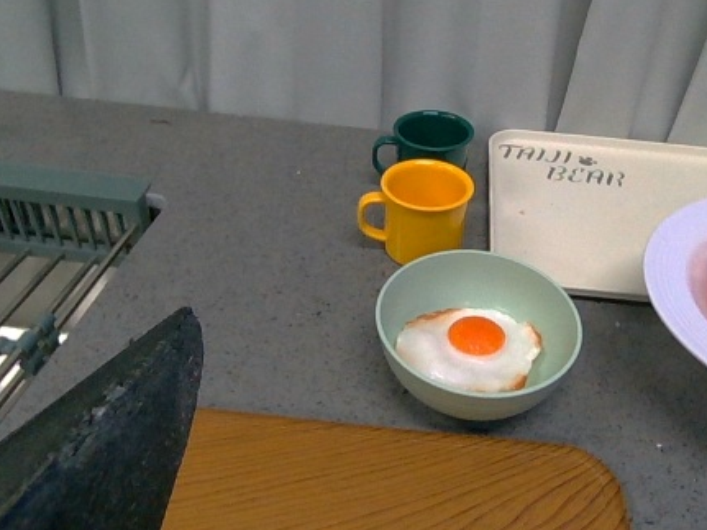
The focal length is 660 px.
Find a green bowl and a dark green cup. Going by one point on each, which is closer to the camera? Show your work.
Green bowl: at (455, 278), depth ≈ 48.3 cm
Dark green cup: at (422, 133), depth ≈ 64.5 cm
Compare the depths: 48.3 < 64.5
Answer: green bowl
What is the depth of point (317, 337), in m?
0.482
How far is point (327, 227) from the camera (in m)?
0.600
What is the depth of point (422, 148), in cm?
58.6
